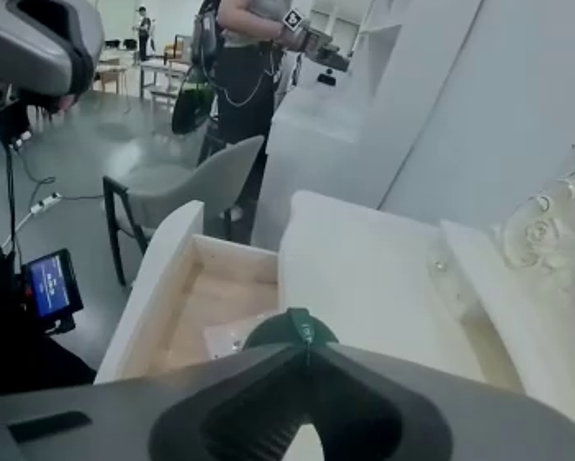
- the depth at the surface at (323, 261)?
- 41.9 centimeters
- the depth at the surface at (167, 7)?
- 321.3 centimeters
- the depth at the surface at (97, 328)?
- 90.6 centimeters
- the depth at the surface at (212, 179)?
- 64.2 centimeters
